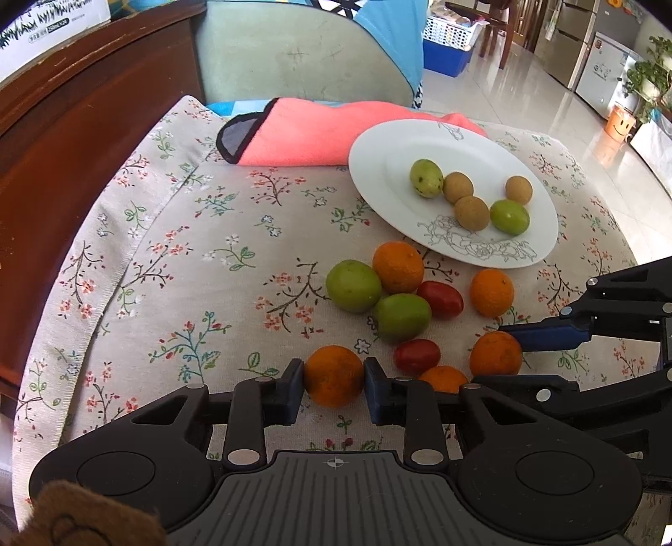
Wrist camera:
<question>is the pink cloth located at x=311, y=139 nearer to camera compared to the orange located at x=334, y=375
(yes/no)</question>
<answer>no</answer>
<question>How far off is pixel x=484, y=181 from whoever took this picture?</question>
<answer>27.4 cm</answer>
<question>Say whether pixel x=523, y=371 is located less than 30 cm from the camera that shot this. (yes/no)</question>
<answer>yes</answer>
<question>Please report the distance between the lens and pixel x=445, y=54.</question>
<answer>128.5 cm</answer>
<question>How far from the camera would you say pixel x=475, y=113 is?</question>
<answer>111.4 cm</answer>
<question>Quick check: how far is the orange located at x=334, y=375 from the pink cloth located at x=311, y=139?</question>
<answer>22.9 cm</answer>
